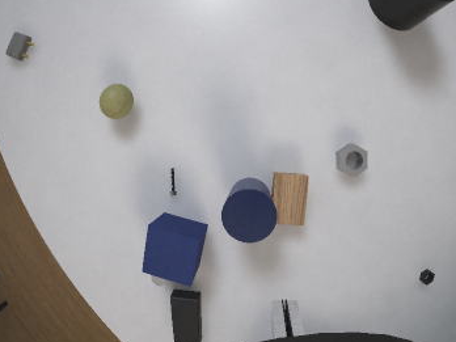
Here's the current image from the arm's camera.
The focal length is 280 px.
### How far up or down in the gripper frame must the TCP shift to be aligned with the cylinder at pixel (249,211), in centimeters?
up: 2.1

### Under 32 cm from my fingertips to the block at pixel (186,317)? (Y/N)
Y

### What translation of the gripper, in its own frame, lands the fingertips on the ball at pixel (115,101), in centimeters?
left: 16.0, up: 12.5, forward: 15.3

